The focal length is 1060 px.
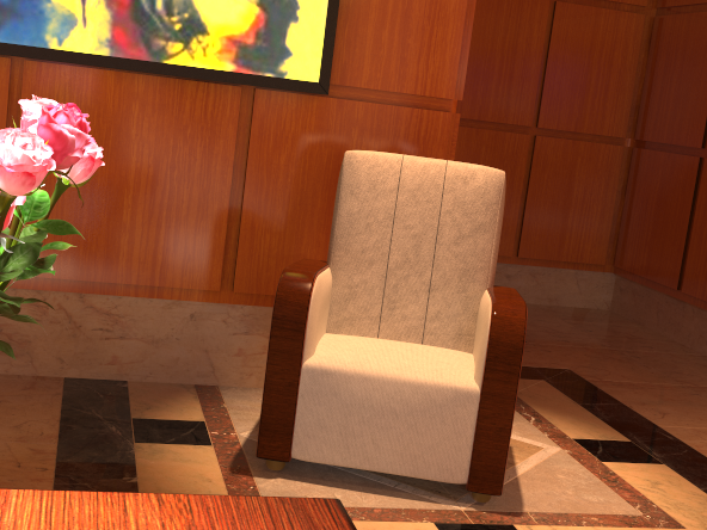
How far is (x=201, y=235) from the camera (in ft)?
12.6

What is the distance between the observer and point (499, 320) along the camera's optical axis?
10.0 ft

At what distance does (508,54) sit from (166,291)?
319cm

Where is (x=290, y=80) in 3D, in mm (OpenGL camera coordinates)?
(-223, 655, -3749)

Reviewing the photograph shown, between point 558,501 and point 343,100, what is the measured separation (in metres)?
1.62

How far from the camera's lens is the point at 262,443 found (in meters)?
3.14

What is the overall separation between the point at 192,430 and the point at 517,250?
11.6ft

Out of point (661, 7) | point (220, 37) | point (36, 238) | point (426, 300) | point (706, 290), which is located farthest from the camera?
point (661, 7)

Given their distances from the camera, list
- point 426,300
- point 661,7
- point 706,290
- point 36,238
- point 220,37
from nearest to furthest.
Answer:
point 36,238 → point 426,300 → point 220,37 → point 706,290 → point 661,7

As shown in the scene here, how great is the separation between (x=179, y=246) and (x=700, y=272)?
317 centimetres

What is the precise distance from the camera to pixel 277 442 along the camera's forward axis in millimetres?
3134

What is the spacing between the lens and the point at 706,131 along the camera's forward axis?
231 inches

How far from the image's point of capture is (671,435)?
4.12m

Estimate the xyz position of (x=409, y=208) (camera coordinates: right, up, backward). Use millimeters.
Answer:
(180, 185, -3445)

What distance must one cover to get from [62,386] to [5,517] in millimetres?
2444

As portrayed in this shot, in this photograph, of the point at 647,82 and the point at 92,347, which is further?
the point at 647,82

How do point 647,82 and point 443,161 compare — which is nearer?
point 443,161

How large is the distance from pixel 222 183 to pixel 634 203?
346cm

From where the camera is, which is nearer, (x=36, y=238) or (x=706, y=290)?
(x=36, y=238)

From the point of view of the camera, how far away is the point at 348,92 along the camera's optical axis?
390 centimetres

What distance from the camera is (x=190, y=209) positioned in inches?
150

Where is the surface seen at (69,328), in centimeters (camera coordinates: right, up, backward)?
(-103, -23, -383)

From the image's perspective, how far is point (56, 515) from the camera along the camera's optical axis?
141cm
